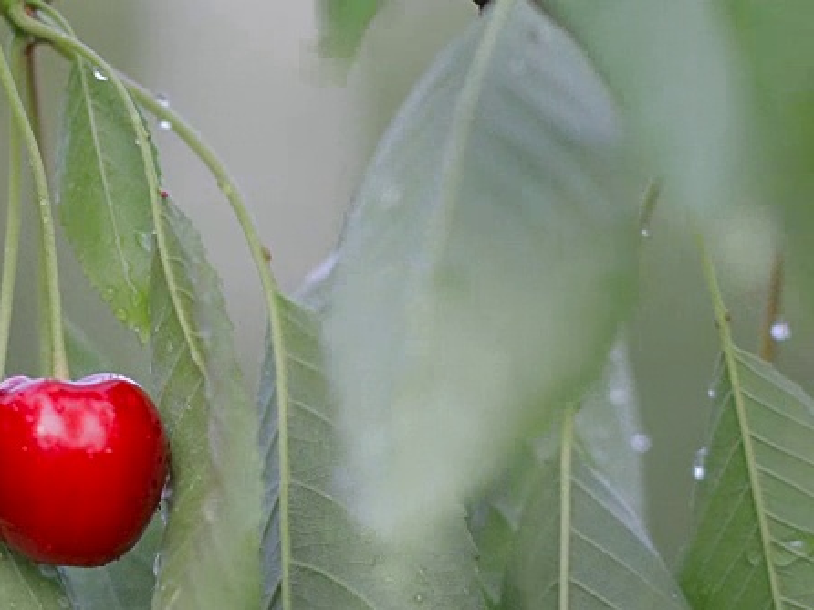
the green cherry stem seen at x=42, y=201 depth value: 0.29 m
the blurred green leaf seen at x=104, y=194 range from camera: 0.32 m
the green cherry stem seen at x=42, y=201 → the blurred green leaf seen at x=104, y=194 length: 0.03 m
